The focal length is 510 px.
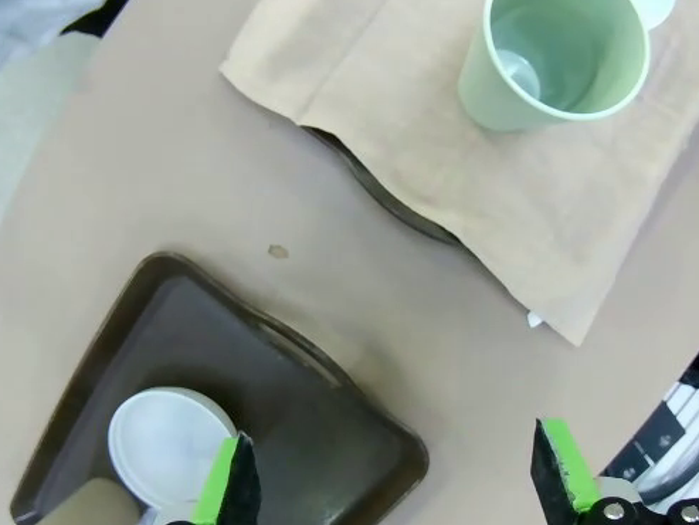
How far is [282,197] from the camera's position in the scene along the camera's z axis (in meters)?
0.40

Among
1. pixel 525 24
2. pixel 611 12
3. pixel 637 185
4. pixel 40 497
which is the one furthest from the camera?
pixel 40 497

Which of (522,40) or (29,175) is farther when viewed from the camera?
(29,175)

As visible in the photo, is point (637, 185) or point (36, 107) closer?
point (637, 185)

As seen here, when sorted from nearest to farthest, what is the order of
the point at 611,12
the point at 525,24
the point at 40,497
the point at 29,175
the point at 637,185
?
1. the point at 611,12
2. the point at 525,24
3. the point at 637,185
4. the point at 29,175
5. the point at 40,497

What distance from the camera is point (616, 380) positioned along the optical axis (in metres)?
0.40

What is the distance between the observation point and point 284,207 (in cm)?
39.8

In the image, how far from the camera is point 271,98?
0.36 metres

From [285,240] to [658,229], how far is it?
0.31 meters

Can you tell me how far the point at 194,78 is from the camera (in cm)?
38.7

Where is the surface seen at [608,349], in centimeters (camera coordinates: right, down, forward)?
(22.3, 7.5, 40.0)

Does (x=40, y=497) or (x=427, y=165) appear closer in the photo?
(x=427, y=165)

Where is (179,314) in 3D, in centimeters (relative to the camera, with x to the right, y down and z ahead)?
(-14.1, 4.2, 41.0)

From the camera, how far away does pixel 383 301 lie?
1.325ft

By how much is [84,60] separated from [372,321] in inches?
51.02

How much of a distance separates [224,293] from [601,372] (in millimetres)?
323

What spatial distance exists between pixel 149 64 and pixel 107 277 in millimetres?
184

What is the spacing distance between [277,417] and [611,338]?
294 mm

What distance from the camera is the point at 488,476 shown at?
0.42m

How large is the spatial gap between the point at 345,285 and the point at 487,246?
11.4 cm

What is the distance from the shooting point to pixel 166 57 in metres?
0.39

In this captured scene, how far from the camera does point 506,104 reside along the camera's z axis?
0.845 feet

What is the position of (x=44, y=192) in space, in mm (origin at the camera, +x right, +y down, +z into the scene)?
(-276, -64, 407)
